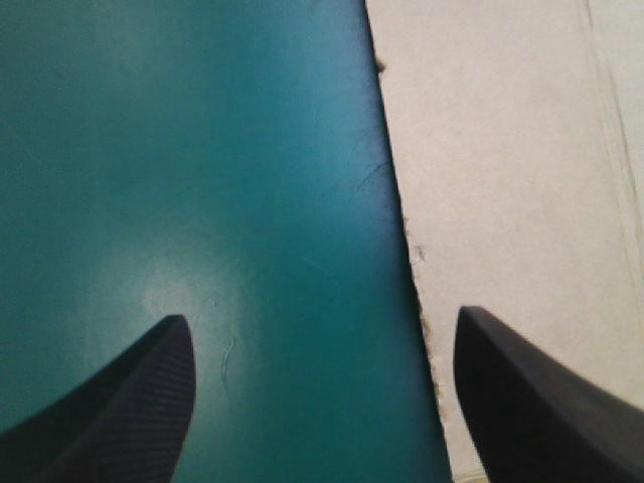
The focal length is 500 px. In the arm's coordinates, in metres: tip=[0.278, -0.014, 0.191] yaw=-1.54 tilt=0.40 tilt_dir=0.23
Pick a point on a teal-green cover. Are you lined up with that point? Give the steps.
Teal-green cover: at (202, 151)
Where the gripper would land: (343, 288)
Offset right in the picture: about -0.068 m
Offset up in the picture: about 0.070 m
Picture right, in the arm's axes = (cos(yaw), sin(yaw)) = (cos(-1.54), sin(-1.54)) = (0.031, -1.000)
Picture up, in the arm's axes = (-sin(yaw), cos(yaw)) = (1.000, 0.031)
Move = offset right * picture right + offset up * picture up = -0.068 * (0.031, -1.000) + 0.070 * (1.000, 0.031) = (0.068, 0.070) m
Goal = tip + move = (0.278, -0.014) + (0.068, 0.070) = (0.346, 0.056) m
Length of the move = sqrt(0.068^2 + 0.070^2) = 0.098 m
Lined up (within 0.02 m)? 0.098 >= 0.02, so no
